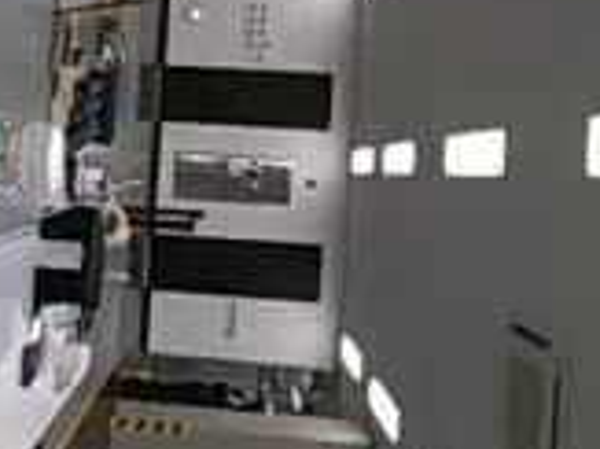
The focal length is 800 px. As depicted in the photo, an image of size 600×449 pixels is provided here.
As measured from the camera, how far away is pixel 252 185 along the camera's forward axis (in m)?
7.688

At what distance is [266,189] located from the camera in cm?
776.6

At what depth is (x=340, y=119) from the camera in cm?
797.7

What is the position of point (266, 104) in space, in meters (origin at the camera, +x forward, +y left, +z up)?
(7.694, 0.339, 1.159)

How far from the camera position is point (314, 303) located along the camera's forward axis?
8247 mm

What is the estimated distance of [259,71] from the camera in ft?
25.037

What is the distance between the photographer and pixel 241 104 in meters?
7.607

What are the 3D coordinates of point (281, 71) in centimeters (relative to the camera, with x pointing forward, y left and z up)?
(770.9, 19.7, 148.2)

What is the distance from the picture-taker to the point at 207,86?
7.431m

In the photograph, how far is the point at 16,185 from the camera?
1.342 ft

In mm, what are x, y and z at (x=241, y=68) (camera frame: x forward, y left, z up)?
(7552, 576, 1498)

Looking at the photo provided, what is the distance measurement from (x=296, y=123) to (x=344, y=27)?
1.096 metres

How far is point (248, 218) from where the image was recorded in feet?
25.287
